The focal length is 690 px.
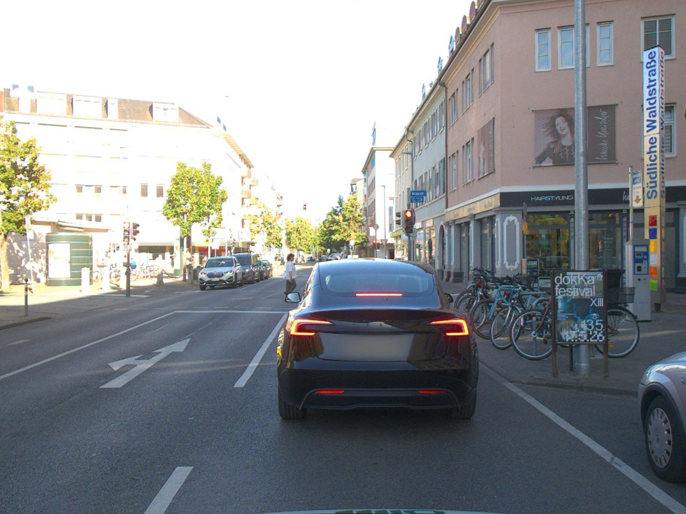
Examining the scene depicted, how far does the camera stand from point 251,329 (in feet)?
47.7

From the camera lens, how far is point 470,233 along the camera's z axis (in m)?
32.7

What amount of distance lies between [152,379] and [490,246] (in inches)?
919

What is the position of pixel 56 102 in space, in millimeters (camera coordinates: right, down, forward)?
(-32434, -16728, 78826)

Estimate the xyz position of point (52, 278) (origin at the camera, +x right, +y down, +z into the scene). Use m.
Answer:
(-15.07, 1.08, 36.25)

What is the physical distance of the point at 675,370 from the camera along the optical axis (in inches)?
187

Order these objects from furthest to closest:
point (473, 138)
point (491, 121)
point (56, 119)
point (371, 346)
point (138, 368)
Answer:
point (56, 119)
point (473, 138)
point (491, 121)
point (138, 368)
point (371, 346)

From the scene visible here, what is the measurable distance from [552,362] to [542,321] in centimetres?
60

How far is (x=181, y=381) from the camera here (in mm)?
8555

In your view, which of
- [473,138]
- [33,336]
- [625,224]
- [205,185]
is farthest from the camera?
[205,185]

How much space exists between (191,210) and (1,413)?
1864 inches

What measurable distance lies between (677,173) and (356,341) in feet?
76.2

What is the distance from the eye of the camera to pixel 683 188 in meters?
25.1

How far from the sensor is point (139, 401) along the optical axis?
728cm

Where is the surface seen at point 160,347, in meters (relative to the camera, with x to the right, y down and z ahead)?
(-3.04, 1.44, 11.59)

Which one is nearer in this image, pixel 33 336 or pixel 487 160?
pixel 33 336

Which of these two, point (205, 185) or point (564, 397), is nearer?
point (564, 397)

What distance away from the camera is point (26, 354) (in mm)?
11496

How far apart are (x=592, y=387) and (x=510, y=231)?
19.6m

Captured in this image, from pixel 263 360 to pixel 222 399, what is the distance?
274cm

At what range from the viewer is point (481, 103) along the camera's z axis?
30949 millimetres

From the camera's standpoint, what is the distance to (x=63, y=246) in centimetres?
3631

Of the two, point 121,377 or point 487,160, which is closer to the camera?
point 121,377
